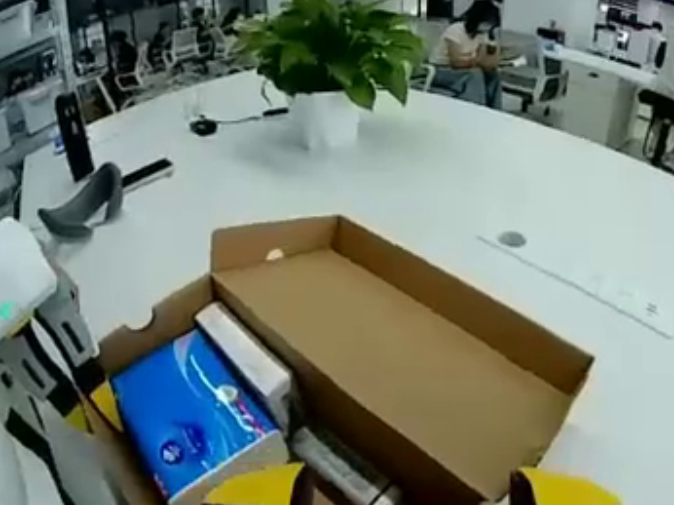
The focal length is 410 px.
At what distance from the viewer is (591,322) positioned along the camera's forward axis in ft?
1.259

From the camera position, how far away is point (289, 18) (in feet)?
2.143

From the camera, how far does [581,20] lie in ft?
12.231

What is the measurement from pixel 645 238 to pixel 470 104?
2.337ft

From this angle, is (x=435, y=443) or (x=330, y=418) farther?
(x=330, y=418)

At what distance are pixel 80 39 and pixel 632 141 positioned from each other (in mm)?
6045

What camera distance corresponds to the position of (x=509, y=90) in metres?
2.907

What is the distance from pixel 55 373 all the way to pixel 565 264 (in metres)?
0.560

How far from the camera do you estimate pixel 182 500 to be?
223 mm

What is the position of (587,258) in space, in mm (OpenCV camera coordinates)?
(333, 2, 479)

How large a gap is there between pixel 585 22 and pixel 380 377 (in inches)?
209.87

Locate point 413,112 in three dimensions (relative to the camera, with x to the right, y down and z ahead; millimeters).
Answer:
(191, -369, 1019)

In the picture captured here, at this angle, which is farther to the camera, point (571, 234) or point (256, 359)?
point (571, 234)

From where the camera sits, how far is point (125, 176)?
797mm

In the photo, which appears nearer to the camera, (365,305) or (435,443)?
(435,443)

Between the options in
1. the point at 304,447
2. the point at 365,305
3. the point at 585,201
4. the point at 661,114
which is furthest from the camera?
the point at 661,114

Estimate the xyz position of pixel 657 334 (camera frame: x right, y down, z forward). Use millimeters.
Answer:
(361, 87, 357)

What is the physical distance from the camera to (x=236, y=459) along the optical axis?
0.808 feet

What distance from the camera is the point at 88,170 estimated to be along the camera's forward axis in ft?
2.795

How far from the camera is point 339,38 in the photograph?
66.5 centimetres

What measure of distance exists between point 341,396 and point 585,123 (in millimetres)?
3236

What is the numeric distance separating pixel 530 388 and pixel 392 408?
12.3 centimetres

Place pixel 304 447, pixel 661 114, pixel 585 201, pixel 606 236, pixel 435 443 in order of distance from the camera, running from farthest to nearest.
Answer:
pixel 661 114 → pixel 585 201 → pixel 606 236 → pixel 304 447 → pixel 435 443
